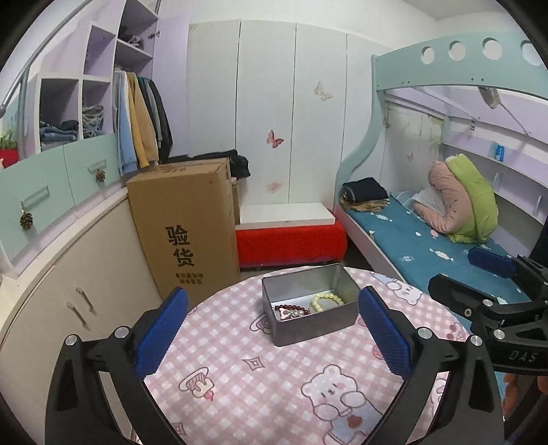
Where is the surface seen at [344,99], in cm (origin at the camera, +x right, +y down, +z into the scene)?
(52.2, -97.8, 131.6)

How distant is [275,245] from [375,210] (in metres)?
0.78

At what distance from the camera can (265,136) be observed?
4.634 feet

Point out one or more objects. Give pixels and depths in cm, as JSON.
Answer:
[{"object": "round table", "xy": [281, 380], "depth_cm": 23.9}]

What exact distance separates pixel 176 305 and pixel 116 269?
850mm

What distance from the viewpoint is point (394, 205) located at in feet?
5.09

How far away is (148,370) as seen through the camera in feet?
0.20

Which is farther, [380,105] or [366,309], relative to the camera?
[380,105]

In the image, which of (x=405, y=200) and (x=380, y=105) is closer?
(x=380, y=105)

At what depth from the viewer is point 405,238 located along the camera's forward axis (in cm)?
111.3

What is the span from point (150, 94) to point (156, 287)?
44.94 inches

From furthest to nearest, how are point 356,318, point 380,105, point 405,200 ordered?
point 405,200 > point 380,105 > point 356,318

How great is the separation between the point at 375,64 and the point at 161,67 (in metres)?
1.58

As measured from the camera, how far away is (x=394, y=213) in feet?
4.66

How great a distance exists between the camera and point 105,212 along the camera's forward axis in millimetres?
635

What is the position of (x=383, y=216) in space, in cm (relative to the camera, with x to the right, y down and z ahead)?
(76.5, -9.0, 136.8)

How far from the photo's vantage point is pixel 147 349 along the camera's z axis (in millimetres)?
63

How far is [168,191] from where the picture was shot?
0.78 meters
